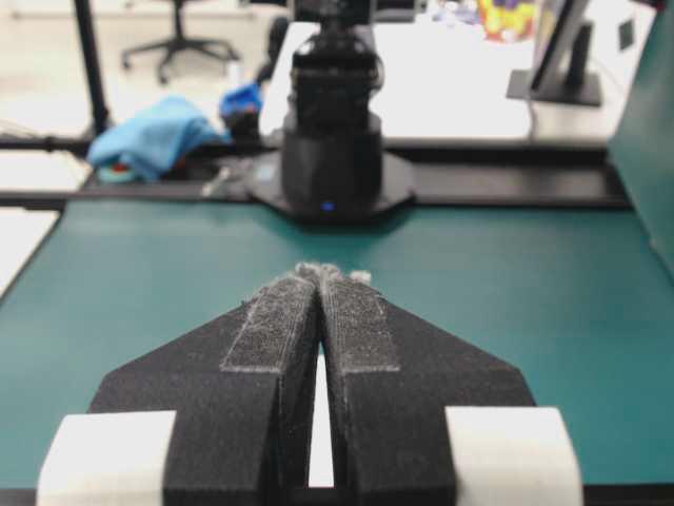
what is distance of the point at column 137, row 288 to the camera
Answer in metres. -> 0.656 m
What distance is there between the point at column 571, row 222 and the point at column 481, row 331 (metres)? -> 0.255 m
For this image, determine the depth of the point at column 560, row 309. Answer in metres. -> 0.649 m
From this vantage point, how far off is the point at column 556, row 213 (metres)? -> 0.816 m
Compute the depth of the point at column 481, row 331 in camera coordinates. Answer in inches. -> 24.2 in
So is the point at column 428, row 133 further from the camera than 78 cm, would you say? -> yes
